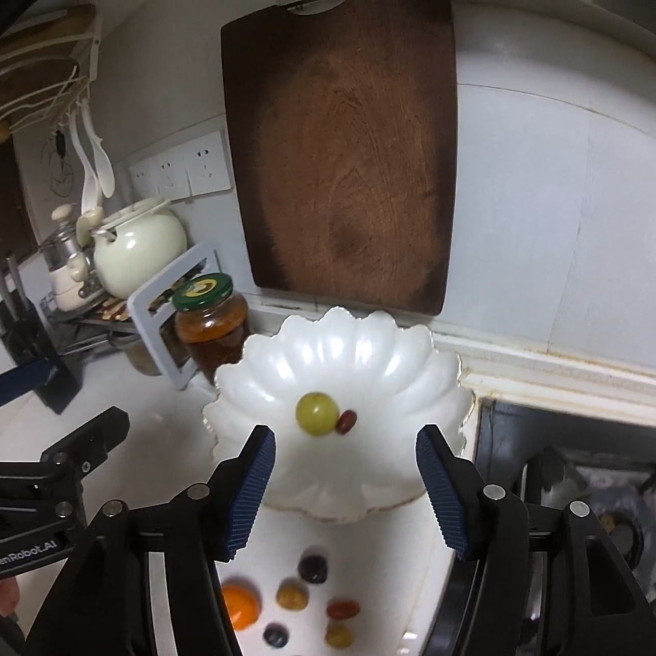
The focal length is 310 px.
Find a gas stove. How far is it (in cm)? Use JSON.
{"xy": [593, 495], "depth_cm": 20.0}
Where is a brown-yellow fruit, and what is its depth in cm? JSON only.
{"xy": [291, 595], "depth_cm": 19.7}
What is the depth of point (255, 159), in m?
0.314
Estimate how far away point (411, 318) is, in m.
0.416
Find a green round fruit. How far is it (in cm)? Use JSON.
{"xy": [316, 413], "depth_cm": 32.3}
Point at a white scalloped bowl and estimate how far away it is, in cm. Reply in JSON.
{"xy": [391, 353], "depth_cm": 40.9}
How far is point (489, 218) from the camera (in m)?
0.292
